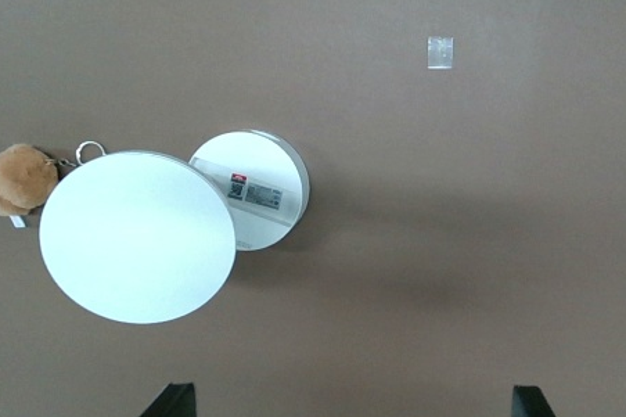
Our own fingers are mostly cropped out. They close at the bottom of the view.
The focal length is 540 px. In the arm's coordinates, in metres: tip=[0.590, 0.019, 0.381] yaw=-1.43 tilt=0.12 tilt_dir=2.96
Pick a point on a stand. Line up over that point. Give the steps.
Stand: pixel (136, 234)
Where the gripper would land: (394, 177)
Error right in the picture ≈ -0.157 m
Error up in the picture ≈ 0.003 m
Picture right, in the arm's axes = (cos(yaw), sin(yaw)) = (cos(-1.43), sin(-1.43)) = (0.140, -0.990)
Picture up, in the arm's axes = (-sin(yaw), cos(yaw)) = (0.990, 0.140)
Move = error right * picture right + error up * picture up = -0.157 * (0.140, -0.990) + 0.003 * (0.990, 0.140) = (-0.019, 0.156) m
Target = tip + move = (0.590, 0.019) + (-0.019, 0.156) = (0.571, 0.175) m
Distance to move = sqrt((-0.019)^2 + 0.156^2) = 0.157 m
Lined up to begin with (within 0.02 m)? 0.157 >= 0.02, so no
